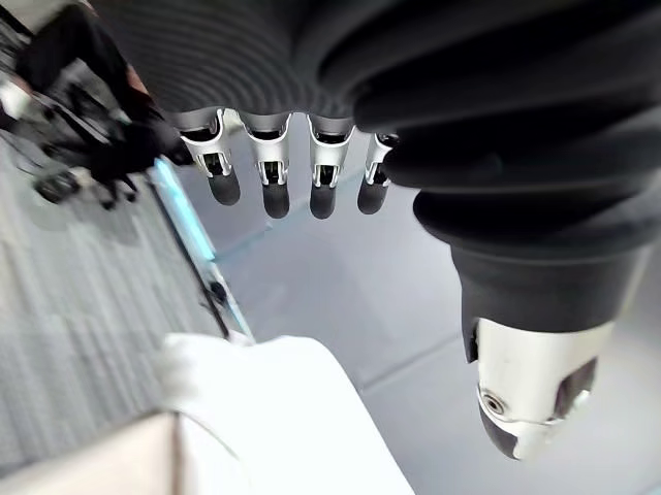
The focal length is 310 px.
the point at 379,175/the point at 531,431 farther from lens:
the point at 379,175
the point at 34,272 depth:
810 millimetres
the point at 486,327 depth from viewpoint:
95 millimetres
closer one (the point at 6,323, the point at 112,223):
the point at 6,323
